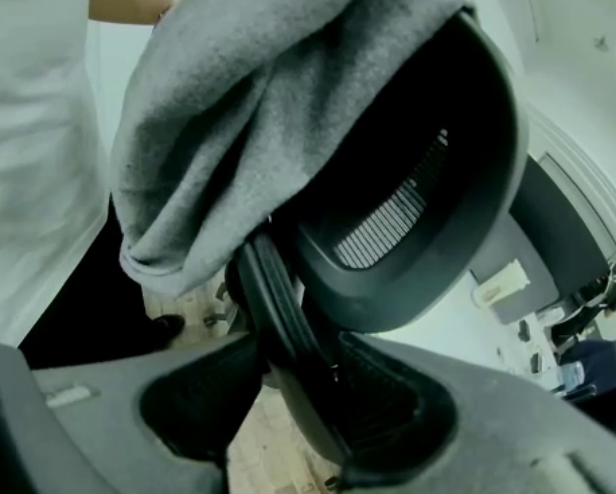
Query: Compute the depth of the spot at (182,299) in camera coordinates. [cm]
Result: About 106.1 cm
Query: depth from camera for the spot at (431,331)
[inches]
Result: About 22.7 in
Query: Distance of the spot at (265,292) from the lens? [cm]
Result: About 11.2 cm
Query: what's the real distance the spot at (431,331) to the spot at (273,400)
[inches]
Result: About 34.1 in
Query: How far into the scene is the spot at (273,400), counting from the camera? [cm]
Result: About 94.4 cm
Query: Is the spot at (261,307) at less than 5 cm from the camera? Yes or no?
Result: No
